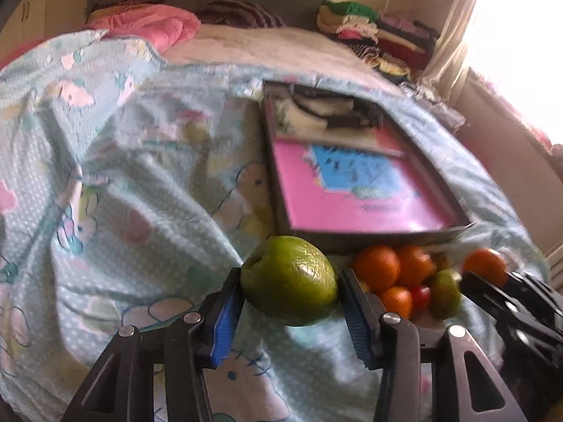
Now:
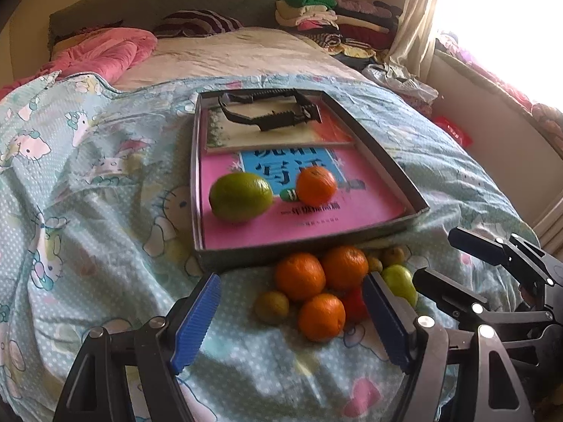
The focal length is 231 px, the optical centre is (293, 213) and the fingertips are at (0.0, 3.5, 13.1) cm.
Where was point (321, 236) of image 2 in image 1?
[391, 233]
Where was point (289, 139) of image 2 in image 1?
[354, 140]
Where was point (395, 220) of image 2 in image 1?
[448, 230]
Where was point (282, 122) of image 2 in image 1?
[349, 123]
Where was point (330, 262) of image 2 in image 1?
[402, 258]
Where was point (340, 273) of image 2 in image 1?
[409, 270]
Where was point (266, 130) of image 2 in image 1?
[331, 128]
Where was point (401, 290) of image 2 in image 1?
[453, 291]
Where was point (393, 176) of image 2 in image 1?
[442, 192]
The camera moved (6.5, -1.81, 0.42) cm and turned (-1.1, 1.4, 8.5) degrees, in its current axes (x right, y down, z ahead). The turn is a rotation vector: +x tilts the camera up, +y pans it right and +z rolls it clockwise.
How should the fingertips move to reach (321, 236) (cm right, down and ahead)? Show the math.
Match in image 1: (391, 233)
Lens distortion: too large to triangulate
Depth ≈ 17.4 cm
Right of the camera = (x - centre x) × depth / focal length = (321 - 293) × 17.4 / 231 = 2.1 cm
Down from the camera = (y - centre y) × depth / focal length = (236 - 213) × 17.4 / 231 = 1.7 cm
Offset = (right, down, depth) - fingertips = (2.1, 1.7, 17.4) - (0.0, 3.5, 13.1) = (2.1, -1.8, 4.3) cm
Between the fingers? no
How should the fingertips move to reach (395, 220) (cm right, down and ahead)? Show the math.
Match in image 1: (448, 230)
Lens distortion: too large to triangulate
Depth ≈ 19.8 cm
Right of the camera ≈ 9.4 cm
Down from the camera ≈ 0.7 cm
Offset = (right, down, depth) - fingertips = (9.4, 0.7, 19.8) - (0.0, 3.5, 13.1) = (9.4, -2.8, 6.7) cm
Between the fingers? no
